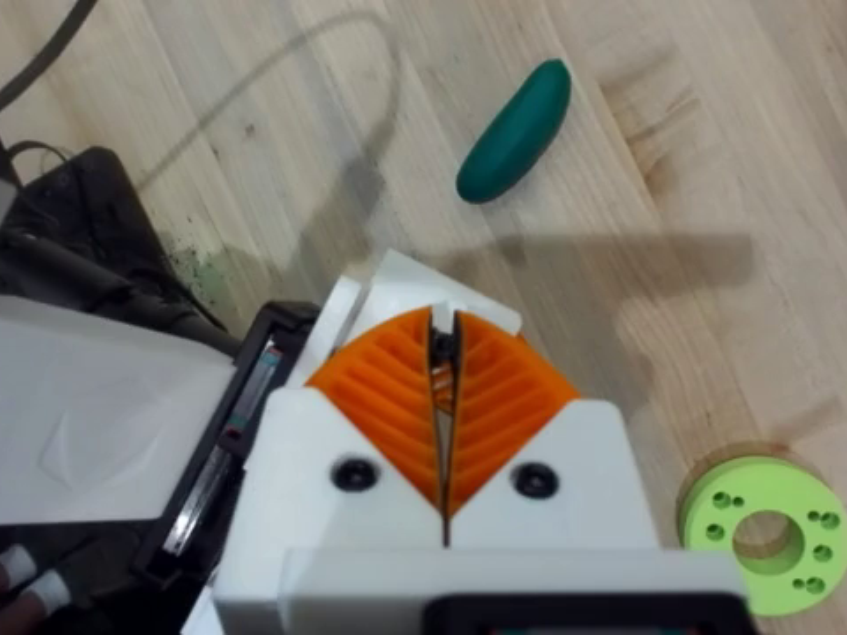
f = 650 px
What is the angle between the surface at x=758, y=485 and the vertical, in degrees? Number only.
88
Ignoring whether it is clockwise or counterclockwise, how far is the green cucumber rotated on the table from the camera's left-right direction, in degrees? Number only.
51
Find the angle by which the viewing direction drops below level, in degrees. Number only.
79
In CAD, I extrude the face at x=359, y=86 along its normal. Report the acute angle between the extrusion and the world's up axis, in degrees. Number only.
0
